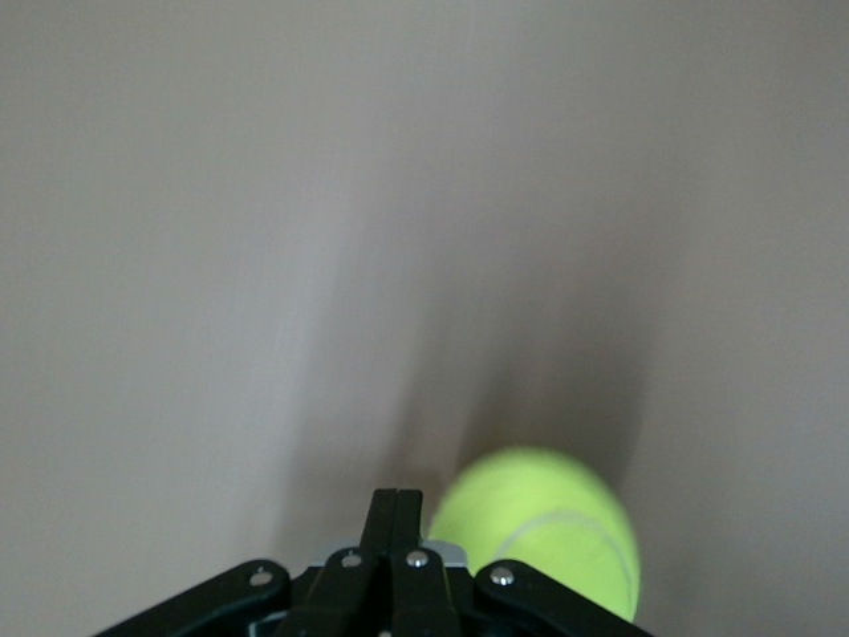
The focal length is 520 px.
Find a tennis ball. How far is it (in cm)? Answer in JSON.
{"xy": [532, 507], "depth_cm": 15.6}
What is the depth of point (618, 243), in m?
0.190
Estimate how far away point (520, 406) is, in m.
0.184
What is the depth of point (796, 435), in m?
0.189
